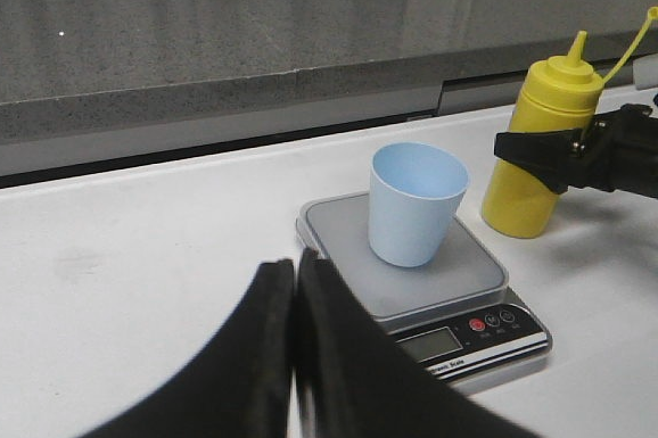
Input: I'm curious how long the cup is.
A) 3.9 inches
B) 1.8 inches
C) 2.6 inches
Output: A
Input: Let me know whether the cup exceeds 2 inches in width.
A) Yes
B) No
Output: A
